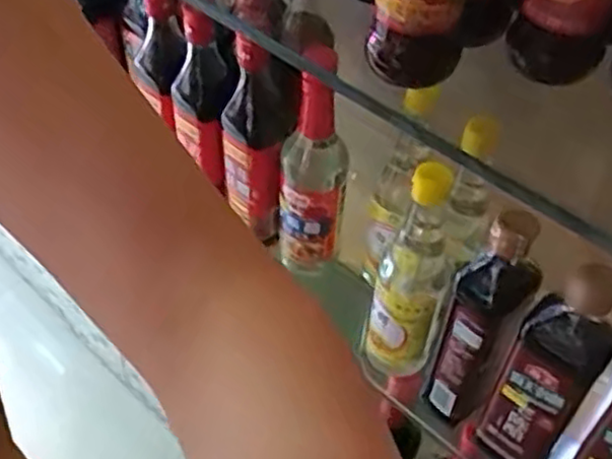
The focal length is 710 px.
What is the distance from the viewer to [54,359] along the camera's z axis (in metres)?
1.894

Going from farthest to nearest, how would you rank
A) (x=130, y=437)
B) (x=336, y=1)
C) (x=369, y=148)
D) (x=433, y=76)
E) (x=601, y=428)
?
(x=130, y=437), (x=369, y=148), (x=336, y=1), (x=601, y=428), (x=433, y=76)

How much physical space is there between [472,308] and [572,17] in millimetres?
217

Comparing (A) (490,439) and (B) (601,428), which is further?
(A) (490,439)

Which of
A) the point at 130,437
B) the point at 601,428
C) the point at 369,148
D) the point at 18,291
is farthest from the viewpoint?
the point at 18,291

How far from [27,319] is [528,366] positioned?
5.623 ft

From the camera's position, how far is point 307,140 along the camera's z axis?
65.0 centimetres

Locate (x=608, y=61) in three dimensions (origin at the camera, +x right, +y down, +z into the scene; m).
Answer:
(0.201, -0.112, 0.469)

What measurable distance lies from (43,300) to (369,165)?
1092 millimetres

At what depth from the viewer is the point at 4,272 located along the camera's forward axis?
1.928m

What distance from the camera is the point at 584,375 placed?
0.493 metres

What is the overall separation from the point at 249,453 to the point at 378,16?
0.300 meters

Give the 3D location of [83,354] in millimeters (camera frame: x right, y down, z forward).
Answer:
(-524, 295, 1662)

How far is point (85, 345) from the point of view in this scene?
63.87 inches

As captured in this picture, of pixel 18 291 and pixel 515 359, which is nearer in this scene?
pixel 515 359

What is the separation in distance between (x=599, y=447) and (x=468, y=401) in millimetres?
111

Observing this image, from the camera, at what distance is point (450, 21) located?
1.452 feet

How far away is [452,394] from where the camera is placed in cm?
61.6

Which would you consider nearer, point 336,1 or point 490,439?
point 490,439

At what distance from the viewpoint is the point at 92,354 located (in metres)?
1.614

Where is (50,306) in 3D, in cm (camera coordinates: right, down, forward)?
(-61.8, 18.5, 170.3)

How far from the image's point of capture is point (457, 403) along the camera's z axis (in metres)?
0.618

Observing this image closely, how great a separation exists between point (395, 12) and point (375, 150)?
0.493m
